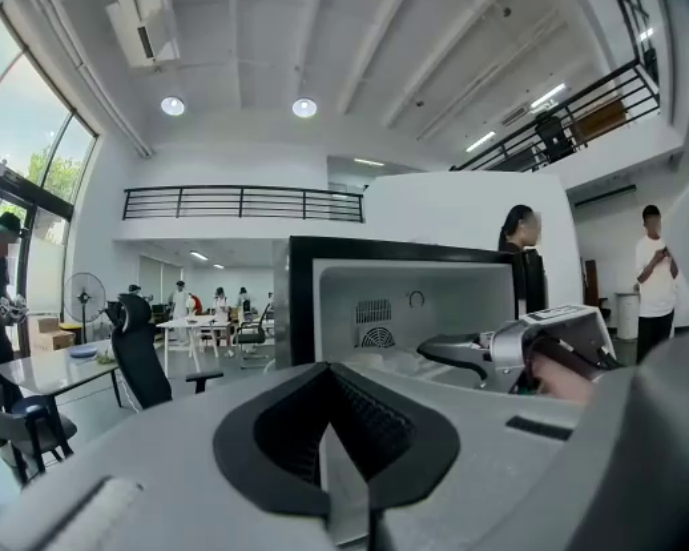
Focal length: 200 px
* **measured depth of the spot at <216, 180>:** 3.60m.
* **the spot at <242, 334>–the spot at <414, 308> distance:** 2.95m.
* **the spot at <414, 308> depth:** 0.49m.
